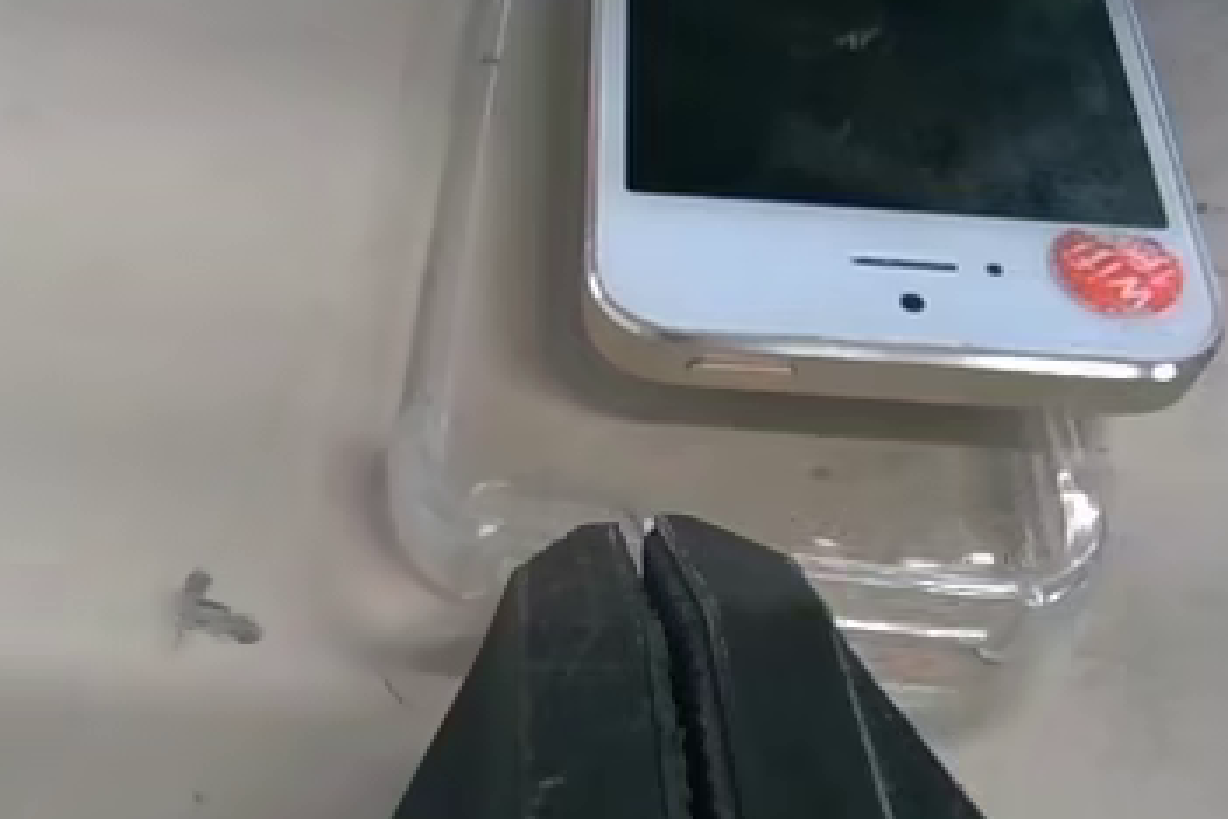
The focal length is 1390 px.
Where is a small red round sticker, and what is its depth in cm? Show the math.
Pixel: (1114, 271)
Edges: (1054, 273), (1184, 273)
Span in pixels = 1184 - 1054 = 130 px
True span: about 1.1 cm
Distance = focal length * true span / span in pixels = 1390 * 1.1 / 130 = 11.8 cm
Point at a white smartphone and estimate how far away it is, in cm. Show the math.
Pixel: (886, 166)
Edges: (592, 27), (1141, 42)
Span in pixels = sqrt((1141 - 592)^2 + (42 - 27)^2) = 549 px
True span: about 5.5 cm
Distance = focal length * true span / span in pixels = 1390 * 5.5 / 549 = 13.9 cm
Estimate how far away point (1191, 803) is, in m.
0.111
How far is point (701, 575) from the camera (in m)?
0.087
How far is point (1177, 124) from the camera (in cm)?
15.9
